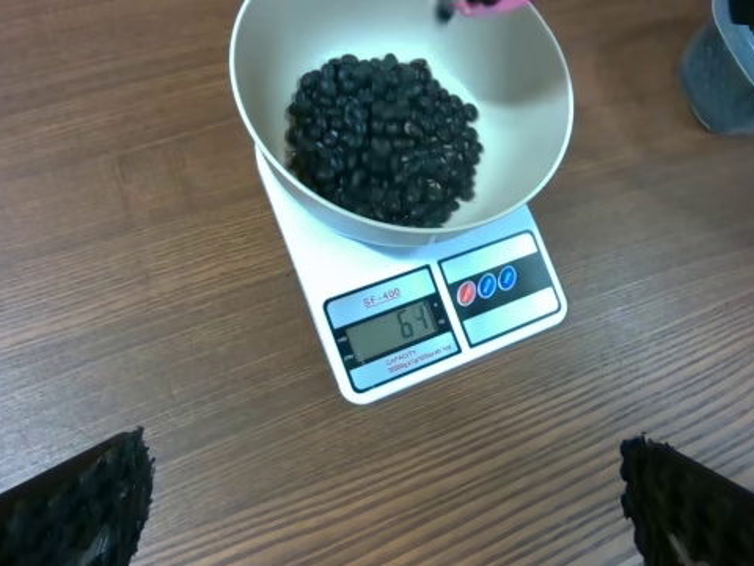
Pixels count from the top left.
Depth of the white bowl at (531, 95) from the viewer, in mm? 283 millimetres
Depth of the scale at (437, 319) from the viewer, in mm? 299 millimetres
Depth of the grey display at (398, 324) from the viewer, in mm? 293 millimetres
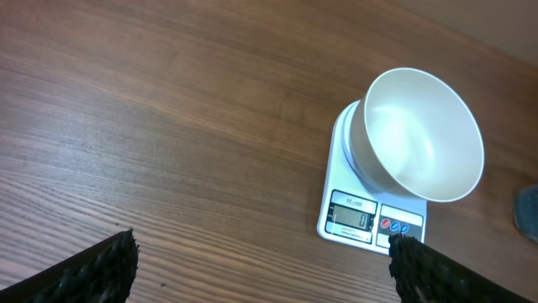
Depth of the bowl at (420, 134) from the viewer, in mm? 390 millimetres
